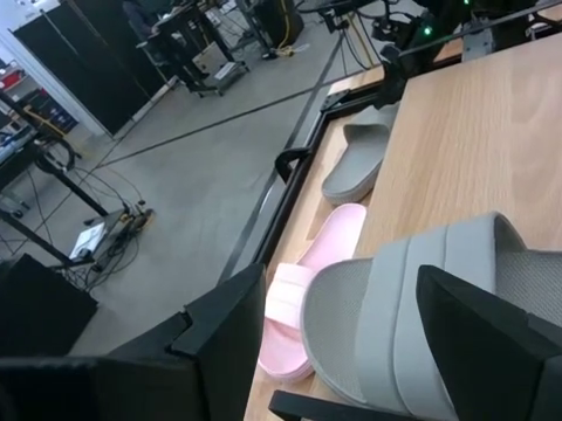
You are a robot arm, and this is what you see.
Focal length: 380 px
measured depth of the spot at pixel (x=50, y=218): 14ft
nearer the camera, the spot at pixel (x=63, y=306) or the spot at pixel (x=94, y=235): the spot at pixel (x=63, y=306)
the spot at pixel (x=200, y=135) depth from viewpoint: 13ft
